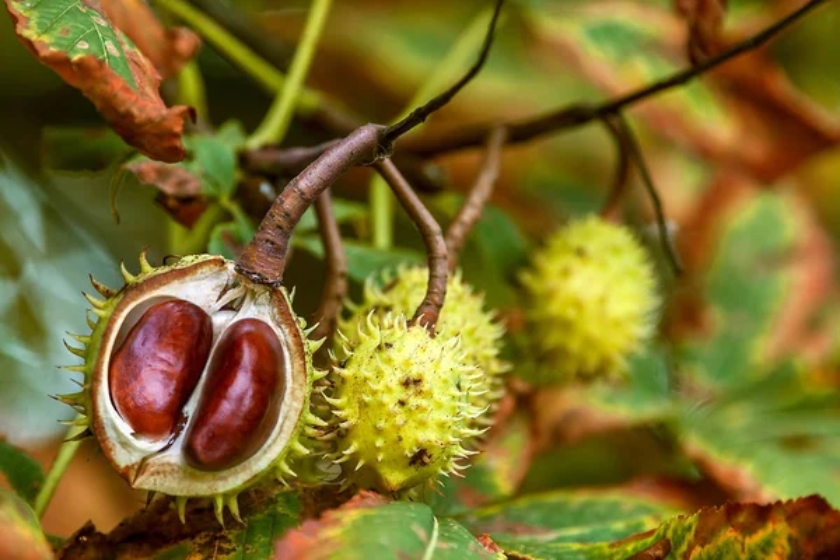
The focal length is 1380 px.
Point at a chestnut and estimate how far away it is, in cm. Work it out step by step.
Location: (160, 366)
Edges: (135, 431), (186, 301)
Apparent size = √((186 − 135)² + (431 − 301)²) = 140 px
True size ≈ 2.9 cm
Distance = focal length × true size / apparent size = 1380 × 2.9 / 140 = 28.6 cm
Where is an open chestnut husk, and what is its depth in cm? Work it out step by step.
Location: (198, 381)
Edges: (91, 277), (290, 476)
Apparent size = √((290 − 91)² + (476 − 277)²) = 281 px
True size ≈ 5.9 cm
Distance = focal length × true size / apparent size = 1380 × 5.9 / 281 = 29.0 cm
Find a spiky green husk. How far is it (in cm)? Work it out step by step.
Location: (91, 359)
Edges: (86, 297), (304, 457)
Apparent size = √((304 − 86)² + (457 − 297)²) = 270 px
True size ≈ 5.7 cm
Distance = focal length × true size / apparent size = 1380 × 5.7 / 270 = 29.1 cm
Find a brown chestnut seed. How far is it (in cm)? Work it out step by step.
Location: (237, 398)
Edges: (212, 469), (263, 322)
Apparent size = √((263 − 212)² + (469 − 322)²) = 156 px
True size ≈ 3.2 cm
Distance = focal length × true size / apparent size = 1380 × 3.2 / 156 = 28.3 cm
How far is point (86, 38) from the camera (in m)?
0.288
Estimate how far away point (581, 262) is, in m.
0.401
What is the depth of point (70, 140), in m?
0.370
